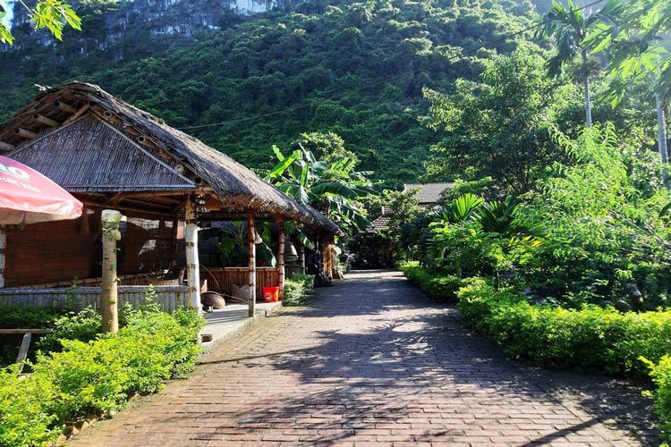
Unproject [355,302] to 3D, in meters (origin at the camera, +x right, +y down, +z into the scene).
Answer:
(0.66, 2.60, 13.83)

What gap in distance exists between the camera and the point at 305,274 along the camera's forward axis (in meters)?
18.2

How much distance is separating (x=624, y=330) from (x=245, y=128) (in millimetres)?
46517

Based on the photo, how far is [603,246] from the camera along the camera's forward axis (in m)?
6.59

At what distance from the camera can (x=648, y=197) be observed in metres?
7.16

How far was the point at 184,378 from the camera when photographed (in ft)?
19.6

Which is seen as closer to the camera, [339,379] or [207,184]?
[339,379]

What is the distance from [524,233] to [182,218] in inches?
398

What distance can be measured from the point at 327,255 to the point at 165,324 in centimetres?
1809

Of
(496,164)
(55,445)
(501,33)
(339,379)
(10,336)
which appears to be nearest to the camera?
(55,445)

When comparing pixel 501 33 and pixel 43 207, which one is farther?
pixel 501 33

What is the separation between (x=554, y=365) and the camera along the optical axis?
20.8ft

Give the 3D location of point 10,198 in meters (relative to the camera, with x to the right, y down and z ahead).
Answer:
(-3.01, -0.24, 3.90)

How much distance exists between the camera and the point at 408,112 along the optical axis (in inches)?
1911

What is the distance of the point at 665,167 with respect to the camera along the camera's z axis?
711cm

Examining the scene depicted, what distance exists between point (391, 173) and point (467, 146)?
2421cm

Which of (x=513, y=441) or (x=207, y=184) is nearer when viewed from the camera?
(x=513, y=441)

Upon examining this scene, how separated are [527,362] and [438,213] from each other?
928 cm

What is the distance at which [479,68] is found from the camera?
46.2m

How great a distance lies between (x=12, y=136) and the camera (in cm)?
823

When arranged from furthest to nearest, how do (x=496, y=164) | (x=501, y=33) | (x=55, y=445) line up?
(x=501, y=33) > (x=496, y=164) > (x=55, y=445)

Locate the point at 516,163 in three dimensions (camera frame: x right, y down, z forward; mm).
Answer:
(7619, -2540, 17719)

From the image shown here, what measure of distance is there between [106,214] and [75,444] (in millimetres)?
2973
